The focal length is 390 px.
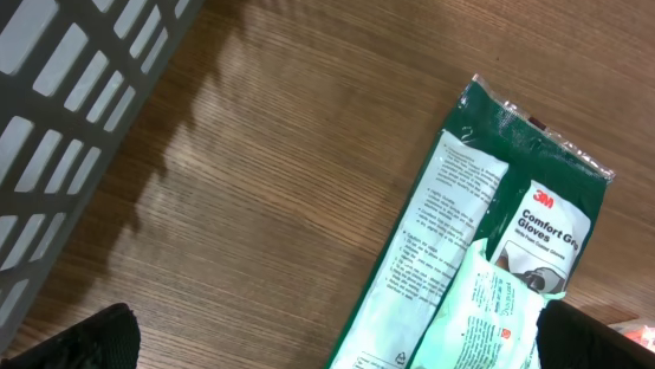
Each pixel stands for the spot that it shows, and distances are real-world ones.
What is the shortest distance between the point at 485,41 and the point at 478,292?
0.186m

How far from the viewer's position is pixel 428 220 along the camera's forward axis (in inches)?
9.98

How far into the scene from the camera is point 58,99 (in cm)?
14.7

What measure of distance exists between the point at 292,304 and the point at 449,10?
0.244 m

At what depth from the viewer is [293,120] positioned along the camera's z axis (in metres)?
0.266

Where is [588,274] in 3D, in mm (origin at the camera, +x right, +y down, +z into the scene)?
(195, 68, 278)

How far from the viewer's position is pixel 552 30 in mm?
297

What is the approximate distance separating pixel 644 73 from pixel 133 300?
1.372 ft

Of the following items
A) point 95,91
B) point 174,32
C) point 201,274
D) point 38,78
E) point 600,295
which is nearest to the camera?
point 38,78

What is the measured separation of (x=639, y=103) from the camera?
0.298 m

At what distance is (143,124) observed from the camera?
25.5cm

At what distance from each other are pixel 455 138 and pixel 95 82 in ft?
0.704

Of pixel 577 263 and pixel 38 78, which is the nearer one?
pixel 38 78

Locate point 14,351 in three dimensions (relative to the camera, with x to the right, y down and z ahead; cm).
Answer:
(-18.8, 10.1, 23.4)

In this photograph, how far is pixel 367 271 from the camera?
26.0 centimetres

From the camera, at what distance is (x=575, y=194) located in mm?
273

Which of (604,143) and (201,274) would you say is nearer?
(201,274)

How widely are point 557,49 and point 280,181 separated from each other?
9.42 inches

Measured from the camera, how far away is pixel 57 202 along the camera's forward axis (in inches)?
7.30

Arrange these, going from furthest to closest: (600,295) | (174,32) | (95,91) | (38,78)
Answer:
(600,295) > (174,32) > (95,91) > (38,78)

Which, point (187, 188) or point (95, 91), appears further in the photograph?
point (187, 188)

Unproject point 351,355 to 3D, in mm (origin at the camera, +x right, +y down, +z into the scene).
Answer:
(15, 107, 237)

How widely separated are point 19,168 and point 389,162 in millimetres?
202
